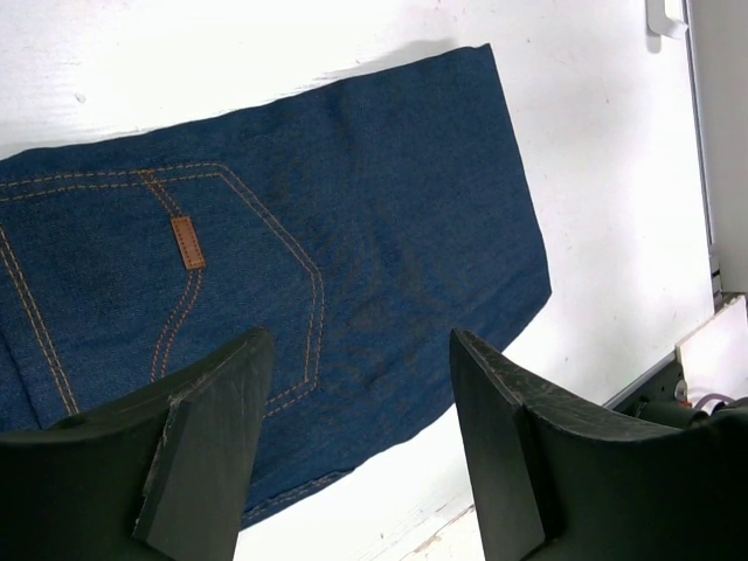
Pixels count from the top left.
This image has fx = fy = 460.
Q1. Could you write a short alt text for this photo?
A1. Dark blue denim with contrast stitching lies on a white surface, seen between two black gripper fingers.

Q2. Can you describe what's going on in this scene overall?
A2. A piece of dark blue denim with orange-tan stitching and a small brown patch is spread out on a white surface. Two black gripper fingers reach in from the bottom of the view. Some dark clutter is partly visible beyond the surface at the right edge.

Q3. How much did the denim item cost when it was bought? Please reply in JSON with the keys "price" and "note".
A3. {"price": null, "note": "The photo doesn't show what the denim item cost."}

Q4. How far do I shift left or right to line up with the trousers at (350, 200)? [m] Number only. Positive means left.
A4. +0.01

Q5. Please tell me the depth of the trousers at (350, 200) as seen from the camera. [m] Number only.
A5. 0.29

